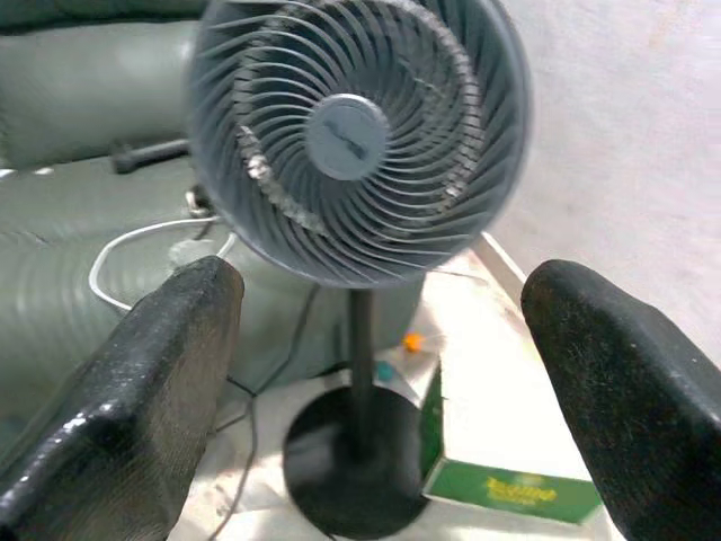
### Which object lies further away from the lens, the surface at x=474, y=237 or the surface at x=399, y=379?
the surface at x=399, y=379

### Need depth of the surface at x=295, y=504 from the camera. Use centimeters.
83.1 cm

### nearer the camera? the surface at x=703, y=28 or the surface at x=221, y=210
the surface at x=221, y=210

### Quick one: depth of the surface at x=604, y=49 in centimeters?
78.9 cm

